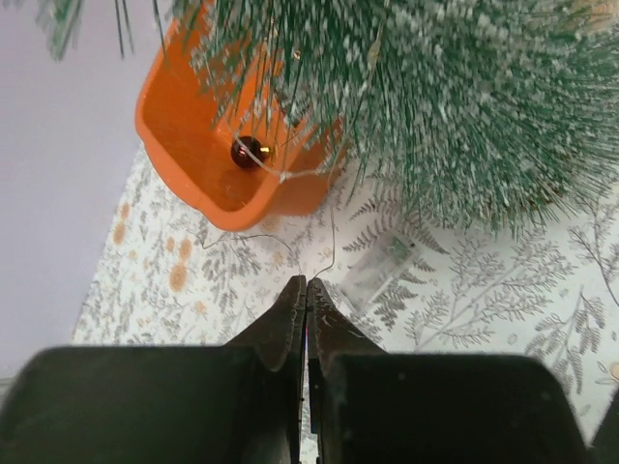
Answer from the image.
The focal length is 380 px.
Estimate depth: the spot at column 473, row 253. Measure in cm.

29.4 cm

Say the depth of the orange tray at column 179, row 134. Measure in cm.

45.8 cm

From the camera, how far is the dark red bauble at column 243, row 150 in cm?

42.9 cm

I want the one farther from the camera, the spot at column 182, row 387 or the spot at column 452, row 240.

The spot at column 452, row 240

